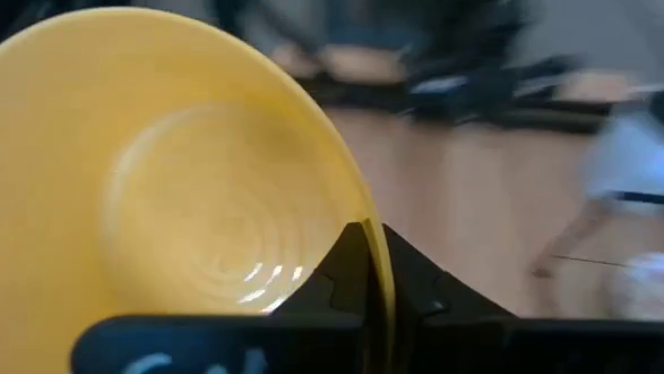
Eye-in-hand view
The point at [593, 94] lies at roughly 74.8 cm from the camera.
The point at [309, 195] lies at roughly 14.5 cm from the camera.
The point at [145, 78] lies at roughly 12.9 cm from the camera.
The point at [215, 229] lies at roughly 15.6 cm from the camera.
The point at [40, 39] lies at roughly 11.1 cm from the camera.
The point at [572, 237] lies at roughly 56.9 cm from the camera.
Taking depth into account, the point at [572, 237] and the point at [40, 39] are 66.5 cm apart.
In this image, the depth of the point at [442, 305] is roughly 6.1 cm.
